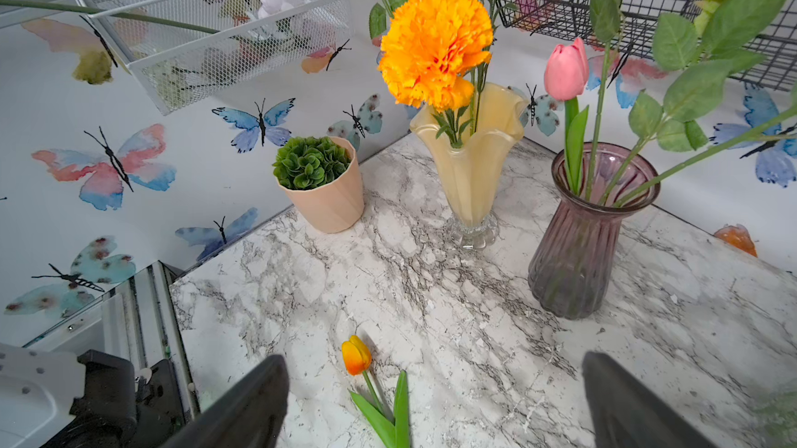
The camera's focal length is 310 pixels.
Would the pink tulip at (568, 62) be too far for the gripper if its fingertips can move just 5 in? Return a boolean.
true
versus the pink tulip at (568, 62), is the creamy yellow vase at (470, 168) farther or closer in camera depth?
farther
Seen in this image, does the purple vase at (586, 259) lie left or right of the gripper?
right
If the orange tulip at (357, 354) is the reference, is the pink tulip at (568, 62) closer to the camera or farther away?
closer
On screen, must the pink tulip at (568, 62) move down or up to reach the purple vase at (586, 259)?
down
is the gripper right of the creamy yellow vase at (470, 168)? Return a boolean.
false
